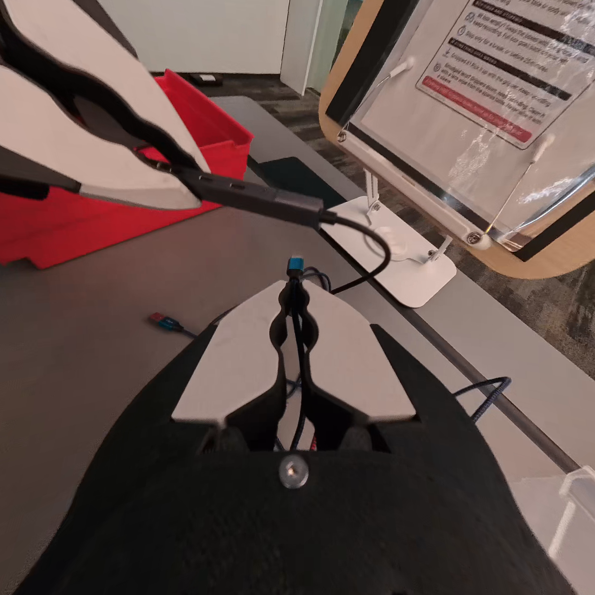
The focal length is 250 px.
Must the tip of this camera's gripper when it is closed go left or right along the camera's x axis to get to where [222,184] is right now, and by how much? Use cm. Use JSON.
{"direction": "left", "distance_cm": 3.8}

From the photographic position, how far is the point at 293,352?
286mm

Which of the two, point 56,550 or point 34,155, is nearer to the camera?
point 56,550

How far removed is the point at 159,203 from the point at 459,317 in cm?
40.9

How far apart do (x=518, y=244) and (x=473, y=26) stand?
0.656ft

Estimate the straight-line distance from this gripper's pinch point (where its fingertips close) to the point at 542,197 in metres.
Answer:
0.24

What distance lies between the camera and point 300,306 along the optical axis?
0.12m

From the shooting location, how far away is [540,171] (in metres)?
0.22

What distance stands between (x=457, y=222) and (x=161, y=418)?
286 millimetres

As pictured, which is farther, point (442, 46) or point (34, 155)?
point (442, 46)

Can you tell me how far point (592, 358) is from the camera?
1.44 m

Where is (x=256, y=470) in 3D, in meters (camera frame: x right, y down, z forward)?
(-0.008, 0.035, 0.050)

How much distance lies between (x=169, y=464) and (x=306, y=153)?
609mm

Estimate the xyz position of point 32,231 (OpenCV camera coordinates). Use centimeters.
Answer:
(-24.9, -6.2, 23.5)

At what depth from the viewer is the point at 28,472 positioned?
186 millimetres

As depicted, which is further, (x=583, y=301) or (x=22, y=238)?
(x=583, y=301)

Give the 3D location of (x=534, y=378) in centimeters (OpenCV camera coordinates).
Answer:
(32.6, 11.2, 34.3)

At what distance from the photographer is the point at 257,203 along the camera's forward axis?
0.430 ft

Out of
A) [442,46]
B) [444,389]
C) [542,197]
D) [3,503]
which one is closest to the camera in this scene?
[444,389]

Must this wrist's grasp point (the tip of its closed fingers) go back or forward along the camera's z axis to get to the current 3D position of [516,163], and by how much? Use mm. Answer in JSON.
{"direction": "forward", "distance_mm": 81}

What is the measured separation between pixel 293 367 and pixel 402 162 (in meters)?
0.26

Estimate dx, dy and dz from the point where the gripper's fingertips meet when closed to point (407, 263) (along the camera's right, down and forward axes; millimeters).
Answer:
(183, -50, 269)

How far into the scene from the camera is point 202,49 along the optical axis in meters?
2.28

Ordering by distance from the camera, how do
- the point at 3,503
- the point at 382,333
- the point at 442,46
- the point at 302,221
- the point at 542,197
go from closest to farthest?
the point at 382,333 < the point at 302,221 < the point at 3,503 < the point at 542,197 < the point at 442,46

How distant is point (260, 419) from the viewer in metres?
0.07

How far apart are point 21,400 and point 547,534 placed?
39.3 cm

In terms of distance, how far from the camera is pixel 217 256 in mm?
337
